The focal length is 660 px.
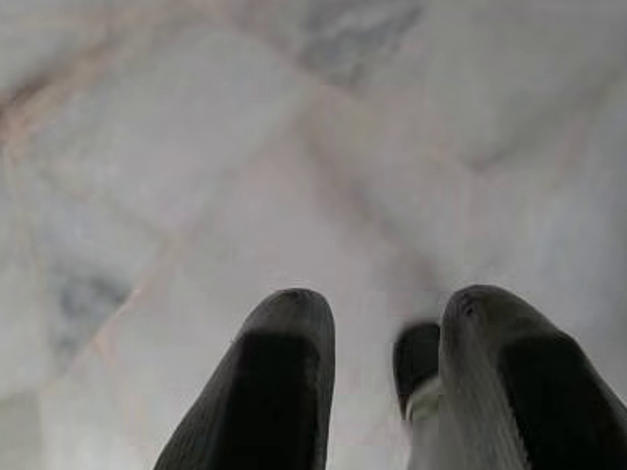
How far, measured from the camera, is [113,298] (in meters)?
0.685

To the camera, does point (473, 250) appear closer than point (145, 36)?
Yes

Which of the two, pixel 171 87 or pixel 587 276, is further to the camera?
pixel 171 87

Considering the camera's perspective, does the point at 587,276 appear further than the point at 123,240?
No

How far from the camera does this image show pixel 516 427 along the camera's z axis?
0.206 feet

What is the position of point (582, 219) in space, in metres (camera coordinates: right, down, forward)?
(0.257, -0.014, 0.616)

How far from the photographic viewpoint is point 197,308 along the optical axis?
0.670 m

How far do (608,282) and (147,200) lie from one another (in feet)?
1.525

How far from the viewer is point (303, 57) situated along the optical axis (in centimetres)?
67.4

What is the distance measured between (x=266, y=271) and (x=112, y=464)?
0.842 feet

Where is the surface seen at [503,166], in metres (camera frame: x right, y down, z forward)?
(0.185, -0.066, 0.632)

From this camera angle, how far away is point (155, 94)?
0.697 m

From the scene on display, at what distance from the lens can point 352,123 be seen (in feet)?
2.166

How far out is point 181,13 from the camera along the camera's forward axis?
701 millimetres

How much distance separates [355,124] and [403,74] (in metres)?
0.069

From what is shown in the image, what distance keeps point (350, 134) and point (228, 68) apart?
146 mm

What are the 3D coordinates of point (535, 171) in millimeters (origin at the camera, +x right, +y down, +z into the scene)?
(215, -61, 627)

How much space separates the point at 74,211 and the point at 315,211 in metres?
0.256

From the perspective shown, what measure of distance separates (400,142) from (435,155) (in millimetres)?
37

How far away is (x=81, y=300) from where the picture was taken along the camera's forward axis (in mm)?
691

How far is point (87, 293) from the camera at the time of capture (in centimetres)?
69.1
